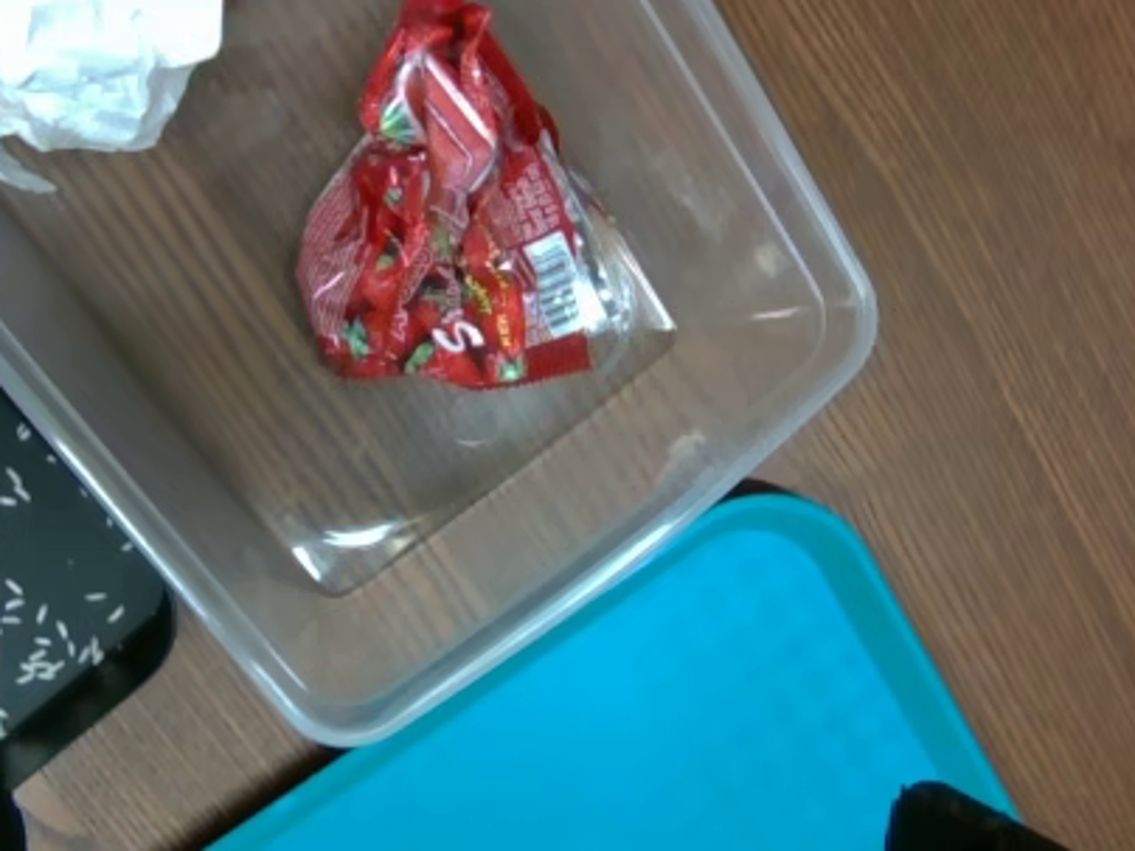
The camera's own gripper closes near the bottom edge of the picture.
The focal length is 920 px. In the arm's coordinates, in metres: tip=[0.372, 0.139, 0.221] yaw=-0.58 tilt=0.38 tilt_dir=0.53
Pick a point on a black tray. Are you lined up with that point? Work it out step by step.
Black tray: at (88, 594)
Spot straight below the gripper: (336, 516)
Error right in the picture ≈ -0.083 m
Error up in the picture ≈ -0.025 m
Picture right, in the arm's axes = (cos(yaw), sin(yaw)) = (cos(-0.58), sin(-0.58)) = (0.836, -0.548)
Picture up, in the arm's axes = (-sin(yaw), cos(yaw)) = (0.548, 0.836)
Move = error right × picture right + error up × picture up = -0.083 × (0.836, -0.548) + (-0.025) × (0.548, 0.836) = (-0.083, 0.025) m
New position = tip + move = (0.372, 0.139) + (-0.083, 0.025) = (0.289, 0.164) m
Distance to move = √((-0.083)² + 0.025²) = 0.087 m
Lined up (within 0.02 m)? 0.087 ≥ 0.02, so no
